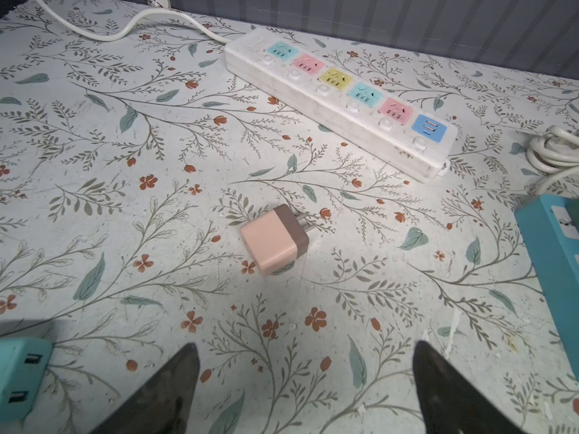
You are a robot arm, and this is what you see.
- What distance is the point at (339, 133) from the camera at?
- 29.2 centimeters
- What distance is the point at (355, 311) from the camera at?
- 19.5 centimeters
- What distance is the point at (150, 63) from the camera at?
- 34.0 centimeters
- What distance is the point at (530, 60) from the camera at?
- 43.8 centimeters
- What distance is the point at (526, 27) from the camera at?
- 40.1 centimeters
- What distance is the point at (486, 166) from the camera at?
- 28.7 centimeters
